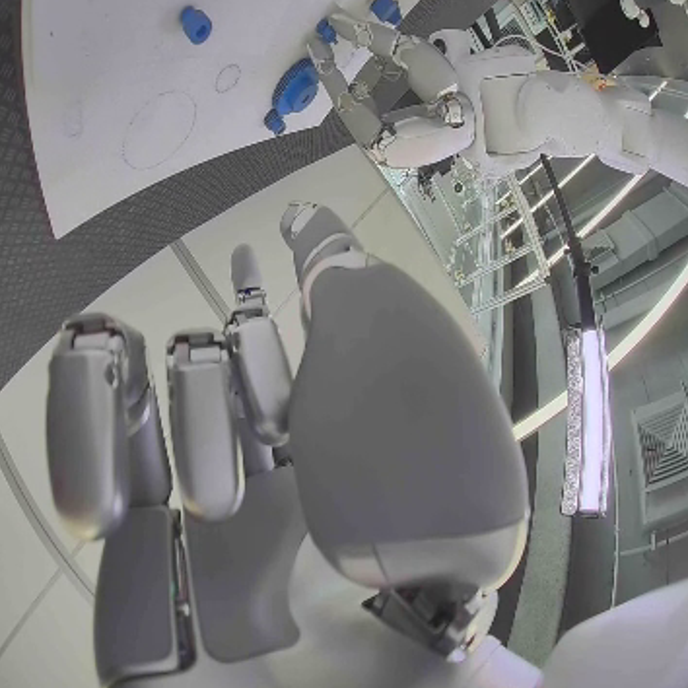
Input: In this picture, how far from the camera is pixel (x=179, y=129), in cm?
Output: Approximately 15 centimetres.
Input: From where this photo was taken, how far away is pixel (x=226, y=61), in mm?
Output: 130 millimetres from the camera.
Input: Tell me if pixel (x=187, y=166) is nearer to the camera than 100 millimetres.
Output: nope
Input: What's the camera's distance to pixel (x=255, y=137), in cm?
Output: I'd estimate 26 centimetres.
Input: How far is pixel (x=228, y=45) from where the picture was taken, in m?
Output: Its depth is about 0.12 metres.
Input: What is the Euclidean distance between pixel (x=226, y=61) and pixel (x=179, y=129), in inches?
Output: My estimate is 2 inches.
